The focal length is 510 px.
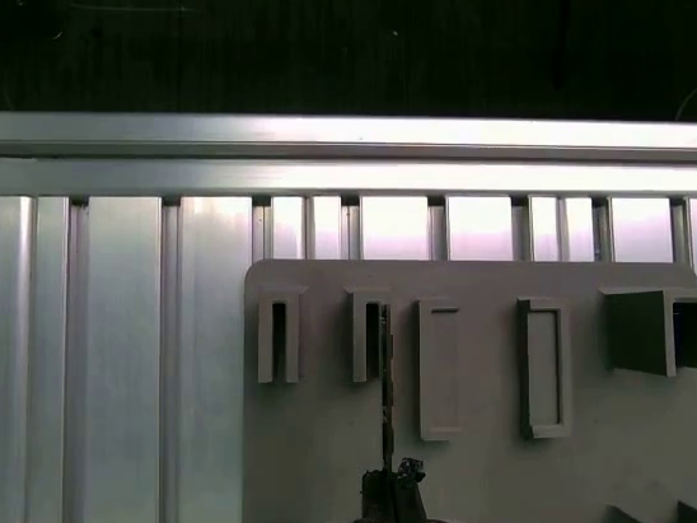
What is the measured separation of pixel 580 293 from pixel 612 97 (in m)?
1.09

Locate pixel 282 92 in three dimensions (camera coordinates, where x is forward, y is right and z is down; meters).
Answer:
(1.052, -0.135, -0.348)

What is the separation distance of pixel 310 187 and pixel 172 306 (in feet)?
0.26

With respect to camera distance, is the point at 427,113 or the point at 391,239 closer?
the point at 391,239

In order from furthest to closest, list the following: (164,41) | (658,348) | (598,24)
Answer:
(598,24), (164,41), (658,348)

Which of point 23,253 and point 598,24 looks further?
point 598,24

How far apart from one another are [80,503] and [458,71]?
107.8 centimetres

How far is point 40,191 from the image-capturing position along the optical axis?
219mm

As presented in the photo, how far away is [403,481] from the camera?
144 millimetres

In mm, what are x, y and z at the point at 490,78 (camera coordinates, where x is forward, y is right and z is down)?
(1097, 307, -396)

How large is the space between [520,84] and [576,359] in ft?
3.33

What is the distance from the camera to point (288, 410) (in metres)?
0.21

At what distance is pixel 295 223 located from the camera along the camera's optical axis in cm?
22.6

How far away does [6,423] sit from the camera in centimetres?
20.9

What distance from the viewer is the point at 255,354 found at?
8.38 inches

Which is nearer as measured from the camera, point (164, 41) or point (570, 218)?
point (570, 218)

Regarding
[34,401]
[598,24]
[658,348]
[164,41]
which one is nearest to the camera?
[658,348]

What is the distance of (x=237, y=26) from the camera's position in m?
1.06

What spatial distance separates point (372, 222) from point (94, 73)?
1023mm

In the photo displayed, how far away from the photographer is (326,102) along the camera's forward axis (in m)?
1.06

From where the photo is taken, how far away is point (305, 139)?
0.750 feet

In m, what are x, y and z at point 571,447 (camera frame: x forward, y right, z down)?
(0.217, 0.099, 0.082)

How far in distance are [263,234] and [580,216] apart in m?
0.15
